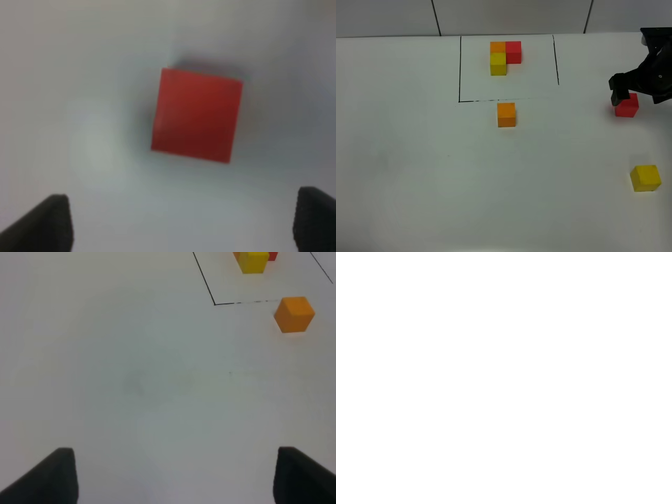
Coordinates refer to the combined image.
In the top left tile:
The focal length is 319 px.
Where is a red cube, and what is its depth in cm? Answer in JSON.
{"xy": [197, 115], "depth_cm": 15.2}
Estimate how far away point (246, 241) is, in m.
0.199
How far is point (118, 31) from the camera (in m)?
0.190
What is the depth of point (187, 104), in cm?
15.2
